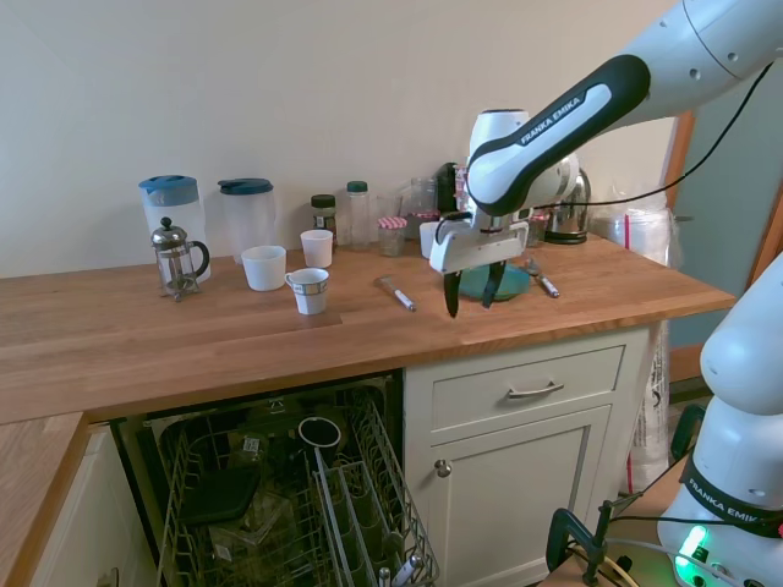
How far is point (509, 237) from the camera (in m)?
0.857
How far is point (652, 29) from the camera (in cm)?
51.9
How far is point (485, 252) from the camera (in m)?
0.833
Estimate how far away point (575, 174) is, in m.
0.700
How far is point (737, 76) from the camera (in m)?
0.506
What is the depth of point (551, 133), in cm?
57.7
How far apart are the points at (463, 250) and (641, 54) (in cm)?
36.8
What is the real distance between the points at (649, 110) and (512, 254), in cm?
37.2
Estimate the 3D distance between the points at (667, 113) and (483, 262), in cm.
36.4
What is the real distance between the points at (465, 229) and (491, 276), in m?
0.144
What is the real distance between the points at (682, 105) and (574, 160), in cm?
17.4
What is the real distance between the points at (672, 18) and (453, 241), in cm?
39.1
